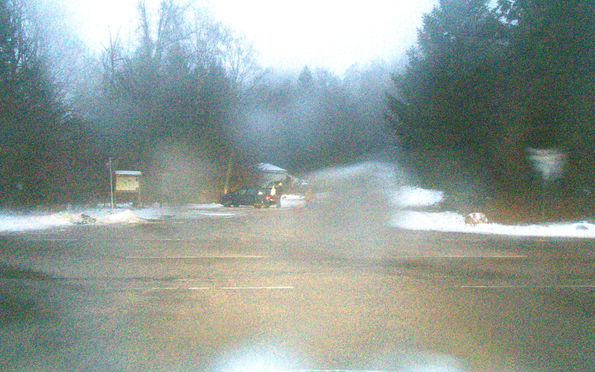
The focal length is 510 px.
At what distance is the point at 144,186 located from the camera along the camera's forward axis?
4164 centimetres

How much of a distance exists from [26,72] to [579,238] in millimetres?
22033

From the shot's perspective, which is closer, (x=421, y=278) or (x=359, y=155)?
(x=421, y=278)

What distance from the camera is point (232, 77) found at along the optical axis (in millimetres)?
36278

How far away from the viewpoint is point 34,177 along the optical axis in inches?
934

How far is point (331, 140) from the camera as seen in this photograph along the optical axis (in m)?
68.6

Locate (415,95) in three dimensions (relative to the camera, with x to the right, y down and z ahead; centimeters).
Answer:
(880, -639, 3752)

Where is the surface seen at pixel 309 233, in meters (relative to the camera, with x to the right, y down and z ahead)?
(0.39, 1.49, 16.71)

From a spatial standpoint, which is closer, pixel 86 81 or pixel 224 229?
pixel 224 229

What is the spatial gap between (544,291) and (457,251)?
4362 mm

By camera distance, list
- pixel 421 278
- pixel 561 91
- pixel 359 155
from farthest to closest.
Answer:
pixel 359 155 → pixel 561 91 → pixel 421 278

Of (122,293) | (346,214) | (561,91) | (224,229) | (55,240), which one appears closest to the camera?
(122,293)

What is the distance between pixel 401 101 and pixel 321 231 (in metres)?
24.2

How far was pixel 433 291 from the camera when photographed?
7.48m

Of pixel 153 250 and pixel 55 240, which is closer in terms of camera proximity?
pixel 153 250

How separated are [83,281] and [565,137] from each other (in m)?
30.5

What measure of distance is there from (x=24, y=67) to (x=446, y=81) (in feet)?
87.6

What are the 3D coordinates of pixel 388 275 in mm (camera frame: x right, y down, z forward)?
(1593, 1476, 8805)

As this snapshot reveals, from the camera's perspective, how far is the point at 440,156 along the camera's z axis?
34.0 m

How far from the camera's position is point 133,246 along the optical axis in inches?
493

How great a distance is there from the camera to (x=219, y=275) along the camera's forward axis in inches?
345

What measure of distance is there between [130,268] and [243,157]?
34.7m

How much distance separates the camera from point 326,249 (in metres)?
12.1
